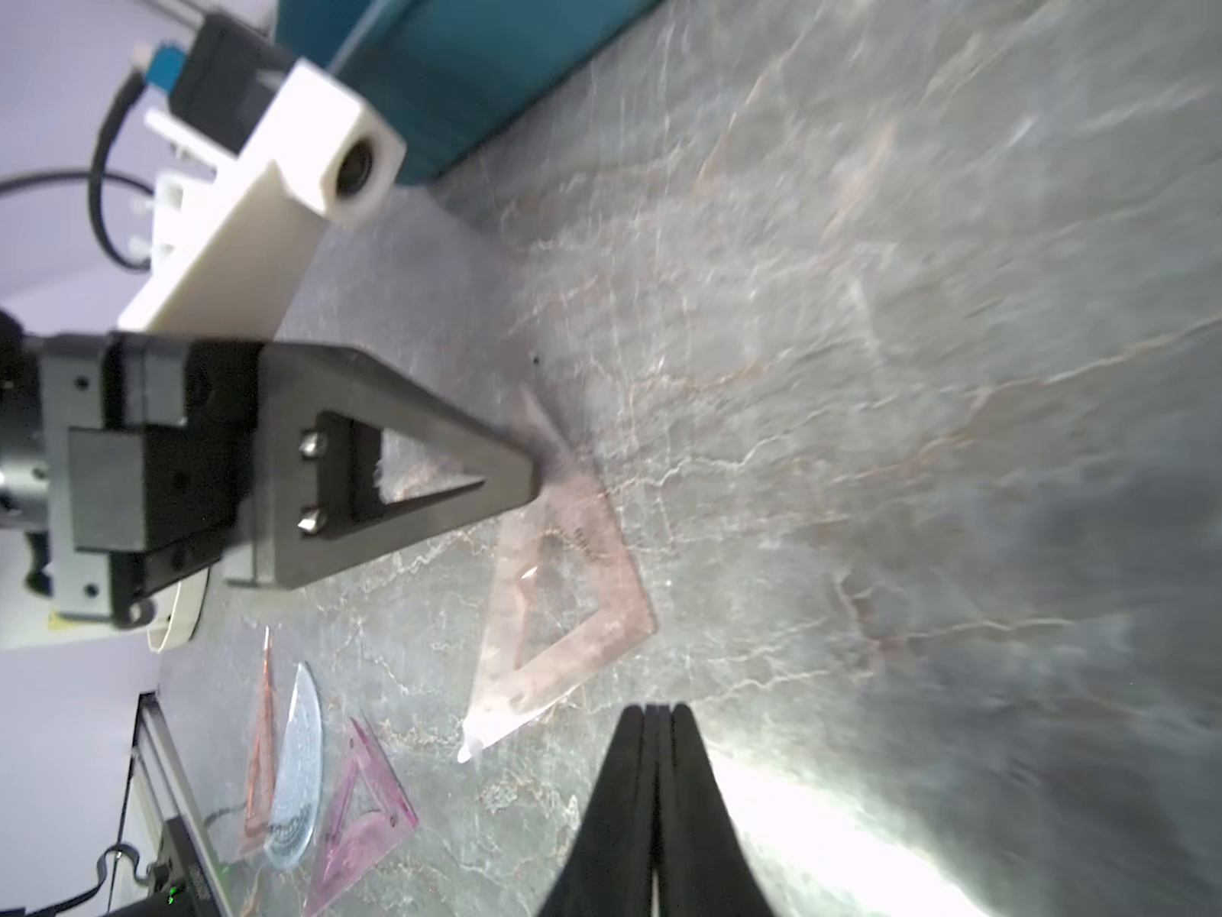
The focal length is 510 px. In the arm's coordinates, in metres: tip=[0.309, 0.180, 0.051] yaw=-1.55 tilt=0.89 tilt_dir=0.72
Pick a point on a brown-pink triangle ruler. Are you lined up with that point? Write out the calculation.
Brown-pink triangle ruler: pixel (564, 604)
Going straight down, the gripper lands at: (769, 685)
Offset right in the picture ≈ -0.075 m
Offset up in the picture ≈ 0.014 m
Picture right, in the arm's axes = (cos(yaw), sin(yaw)) = (cos(-1.55), sin(-1.55)) = (0.021, -1.000)
Picture up, in the arm's axes = (-sin(yaw), cos(yaw)) = (1.000, 0.021)
Move = offset right × picture right + offset up × picture up = -0.075 × (0.021, -1.000) + 0.014 × (1.000, 0.021) = (0.012, 0.075) m
Target = tip + move = (0.309, 0.180) + (0.012, 0.075) = (0.321, 0.255) m
Distance to move = √(0.012² + 0.075²) = 0.076 m
Lined up (within 0.02 m)? 0.076 ≥ 0.02, so no
